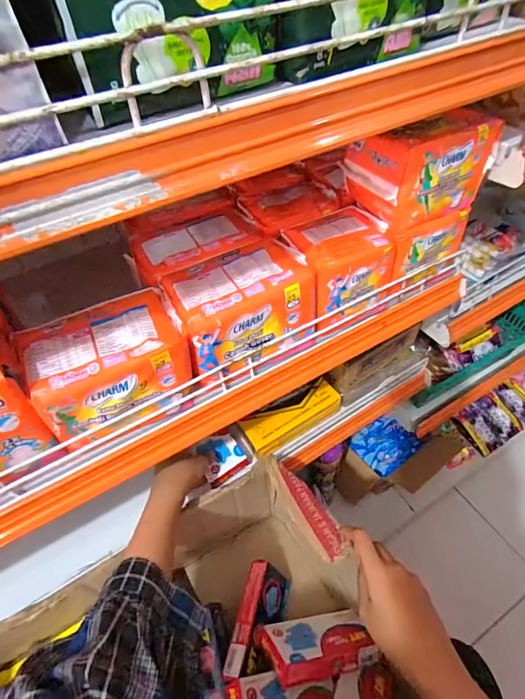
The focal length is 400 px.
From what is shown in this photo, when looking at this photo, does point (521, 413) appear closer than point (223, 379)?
No

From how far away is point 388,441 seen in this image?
93.3cm

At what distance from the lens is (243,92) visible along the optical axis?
247 millimetres

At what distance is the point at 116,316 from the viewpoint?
1.150ft

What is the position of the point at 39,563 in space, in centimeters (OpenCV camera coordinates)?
(-34.8, 33.3, 62.1)

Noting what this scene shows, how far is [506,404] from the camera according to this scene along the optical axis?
3.425 ft

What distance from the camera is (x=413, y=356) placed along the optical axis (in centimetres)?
64.7

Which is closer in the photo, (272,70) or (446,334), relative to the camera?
(272,70)

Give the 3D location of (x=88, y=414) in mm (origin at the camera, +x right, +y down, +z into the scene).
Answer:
(-148, 55, 339)

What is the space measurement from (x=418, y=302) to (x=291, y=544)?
39.7cm

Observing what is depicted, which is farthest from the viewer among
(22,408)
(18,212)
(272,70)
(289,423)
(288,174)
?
(289,423)

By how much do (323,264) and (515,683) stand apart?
3.350 ft

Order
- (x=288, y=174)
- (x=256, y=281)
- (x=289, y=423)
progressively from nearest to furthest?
(x=256, y=281), (x=288, y=174), (x=289, y=423)

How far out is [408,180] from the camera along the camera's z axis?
0.371 m

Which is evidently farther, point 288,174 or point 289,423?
point 289,423

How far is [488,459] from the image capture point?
0.976 m

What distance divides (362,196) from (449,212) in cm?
9.2

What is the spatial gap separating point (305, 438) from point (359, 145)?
375 millimetres

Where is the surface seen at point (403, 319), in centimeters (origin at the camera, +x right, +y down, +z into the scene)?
(17.4, -3.6, 49.1)

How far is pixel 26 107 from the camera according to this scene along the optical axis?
0.596ft

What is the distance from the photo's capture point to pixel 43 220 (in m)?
0.212

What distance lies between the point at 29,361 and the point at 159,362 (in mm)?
101

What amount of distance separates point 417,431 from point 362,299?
1.468ft
